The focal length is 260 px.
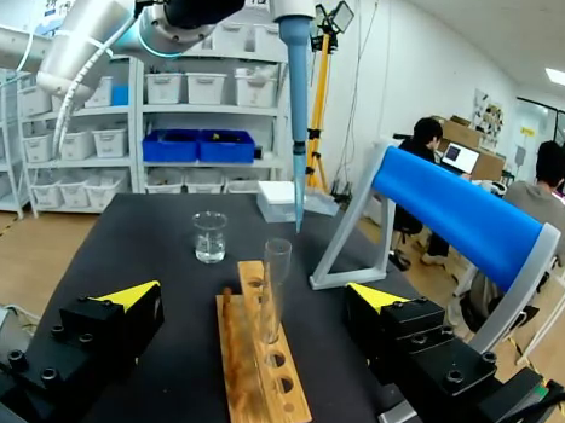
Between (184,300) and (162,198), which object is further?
(162,198)

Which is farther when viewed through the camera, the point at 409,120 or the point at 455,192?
the point at 409,120

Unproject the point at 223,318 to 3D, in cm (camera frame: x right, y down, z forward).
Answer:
(-8.3, 15.8, 34.5)

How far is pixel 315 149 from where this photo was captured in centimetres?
207.6

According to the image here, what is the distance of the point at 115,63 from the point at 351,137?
2.484 metres

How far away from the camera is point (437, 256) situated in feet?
6.024

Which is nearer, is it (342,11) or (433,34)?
(342,11)

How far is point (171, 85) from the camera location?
154.7 cm

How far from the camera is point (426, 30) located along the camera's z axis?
2.274m

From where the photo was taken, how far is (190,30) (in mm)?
229

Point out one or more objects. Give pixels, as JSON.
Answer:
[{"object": "rack", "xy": [254, 378]}]

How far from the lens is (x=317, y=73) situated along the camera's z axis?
7.286 ft

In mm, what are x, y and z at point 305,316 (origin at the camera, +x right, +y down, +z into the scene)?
(40, 170, 391)

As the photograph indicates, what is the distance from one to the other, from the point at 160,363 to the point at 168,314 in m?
0.091

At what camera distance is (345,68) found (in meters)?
2.280

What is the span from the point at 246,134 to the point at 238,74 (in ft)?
2.138

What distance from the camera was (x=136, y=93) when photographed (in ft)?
4.805

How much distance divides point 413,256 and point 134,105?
252.3cm
